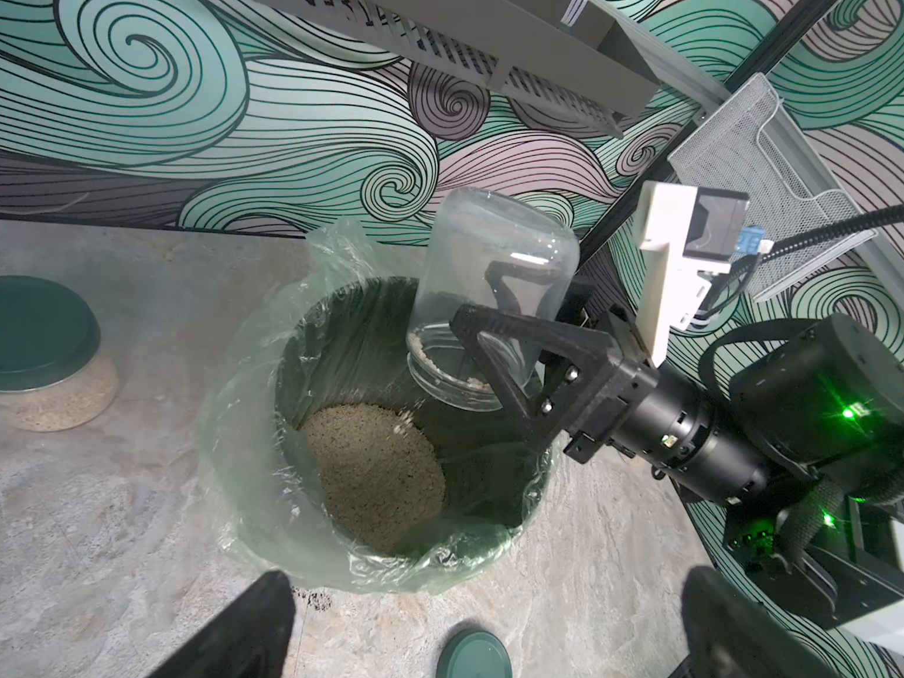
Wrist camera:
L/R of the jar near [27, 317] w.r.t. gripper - Left
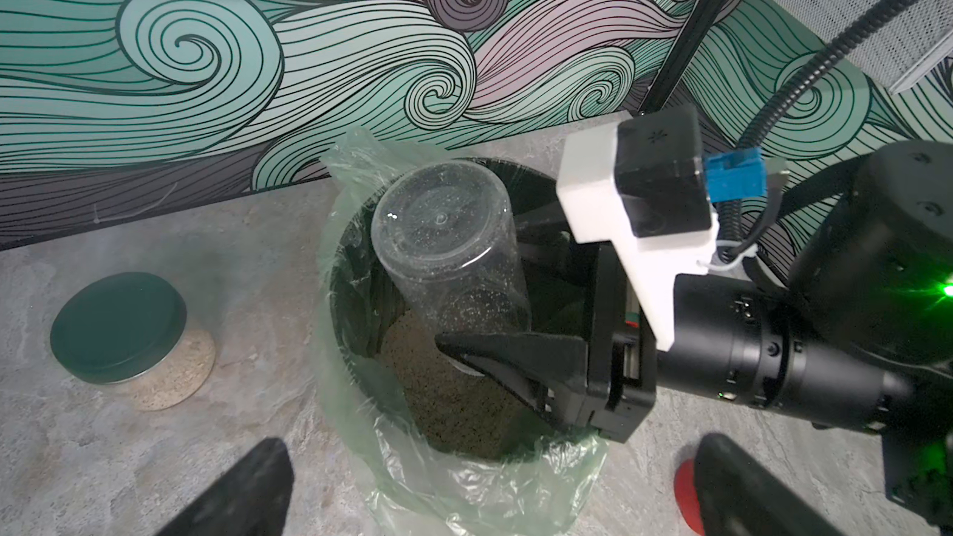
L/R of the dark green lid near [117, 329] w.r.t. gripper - Left
